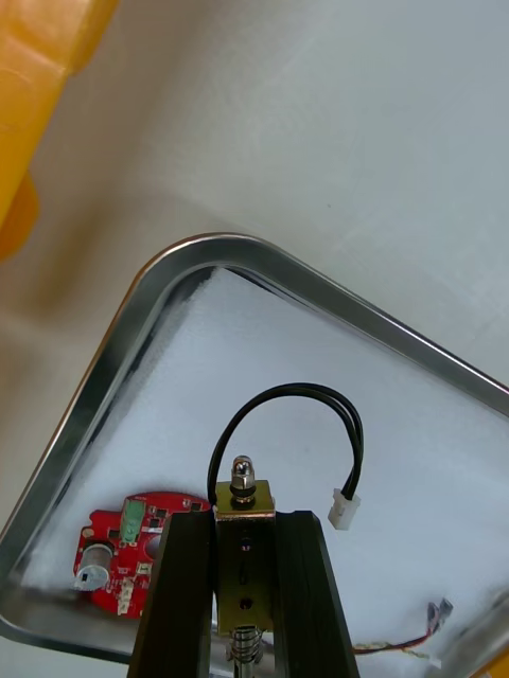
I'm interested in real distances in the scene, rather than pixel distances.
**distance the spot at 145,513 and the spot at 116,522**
I get 1.8cm.

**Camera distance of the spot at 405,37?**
Somewhere near 15.8cm.

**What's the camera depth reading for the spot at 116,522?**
Estimated at 22.8cm.

